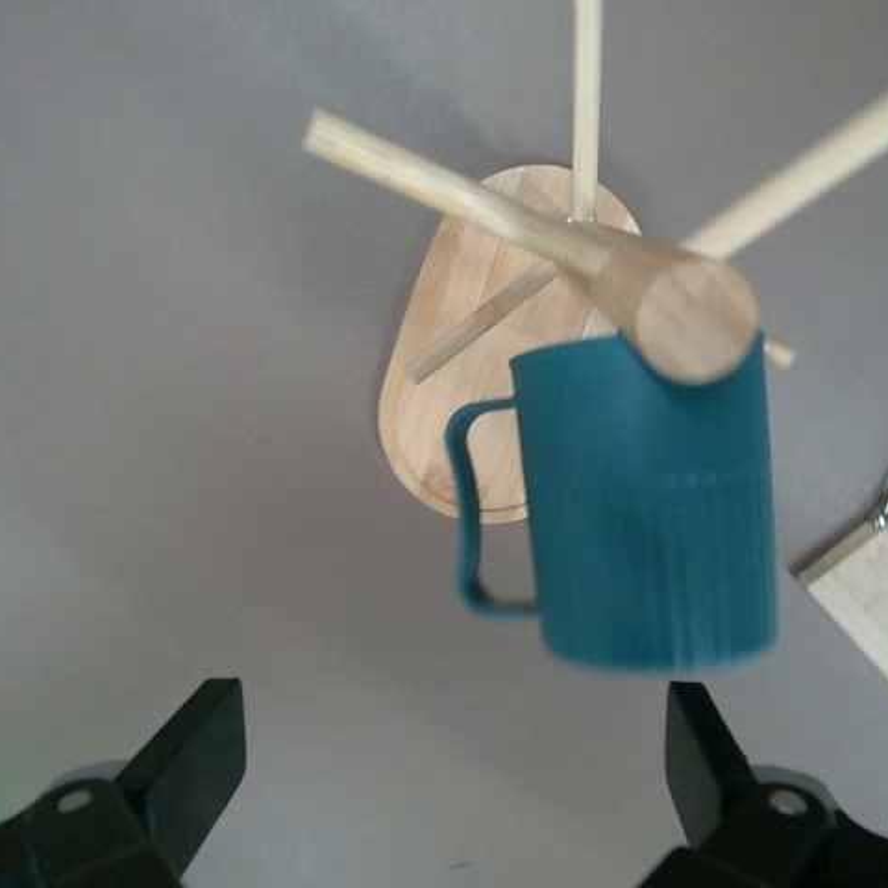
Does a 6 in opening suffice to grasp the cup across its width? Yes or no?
Yes

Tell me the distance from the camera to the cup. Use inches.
7.5 in

